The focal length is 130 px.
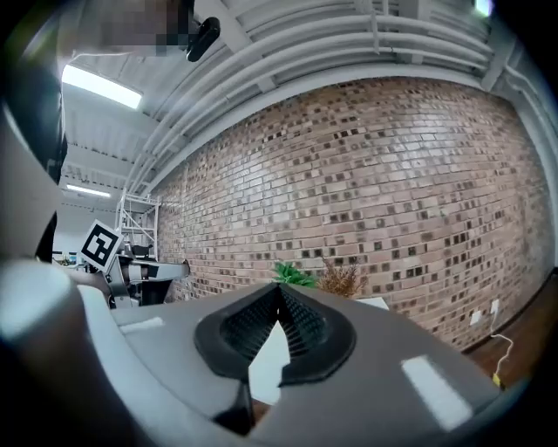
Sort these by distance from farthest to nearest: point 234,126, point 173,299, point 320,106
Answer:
point 173,299 → point 234,126 → point 320,106

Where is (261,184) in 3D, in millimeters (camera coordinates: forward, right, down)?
(943, -133, -260)

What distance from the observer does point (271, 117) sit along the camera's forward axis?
99.0 centimetres

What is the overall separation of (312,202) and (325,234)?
0.659 ft

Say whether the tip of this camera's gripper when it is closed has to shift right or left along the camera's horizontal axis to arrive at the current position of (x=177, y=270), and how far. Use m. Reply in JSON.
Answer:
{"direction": "left", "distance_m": 0.170}

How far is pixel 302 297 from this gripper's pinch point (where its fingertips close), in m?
0.033

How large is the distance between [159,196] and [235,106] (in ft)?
6.148

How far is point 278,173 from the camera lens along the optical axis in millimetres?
894

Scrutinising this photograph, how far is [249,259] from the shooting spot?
915 millimetres

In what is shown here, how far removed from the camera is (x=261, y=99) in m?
1.074

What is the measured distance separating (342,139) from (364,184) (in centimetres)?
33.8

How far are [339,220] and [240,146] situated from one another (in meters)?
1.038

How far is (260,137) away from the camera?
3.298 feet

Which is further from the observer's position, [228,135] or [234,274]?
[228,135]

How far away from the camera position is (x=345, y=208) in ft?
2.286

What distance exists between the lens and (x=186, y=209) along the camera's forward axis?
4.394ft

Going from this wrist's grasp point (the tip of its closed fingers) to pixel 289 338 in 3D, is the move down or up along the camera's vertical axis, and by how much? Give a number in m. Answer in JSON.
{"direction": "down", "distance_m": 0.039}

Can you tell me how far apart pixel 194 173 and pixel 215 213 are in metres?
0.688

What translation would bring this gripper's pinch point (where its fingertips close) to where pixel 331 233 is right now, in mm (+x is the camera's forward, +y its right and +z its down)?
(609, 301, 21)

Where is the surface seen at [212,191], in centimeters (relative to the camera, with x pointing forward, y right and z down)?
(116.5, -63.5, -27.2)

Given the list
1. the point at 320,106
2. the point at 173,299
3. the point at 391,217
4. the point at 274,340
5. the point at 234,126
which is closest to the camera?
the point at 274,340

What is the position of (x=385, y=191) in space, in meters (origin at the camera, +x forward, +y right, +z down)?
(0.611, 0.589, -0.159)

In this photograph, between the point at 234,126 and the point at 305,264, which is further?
the point at 234,126

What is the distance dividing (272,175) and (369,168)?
626 mm

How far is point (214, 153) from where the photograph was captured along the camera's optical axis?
124.1 centimetres

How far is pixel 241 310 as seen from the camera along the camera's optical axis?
0.212ft
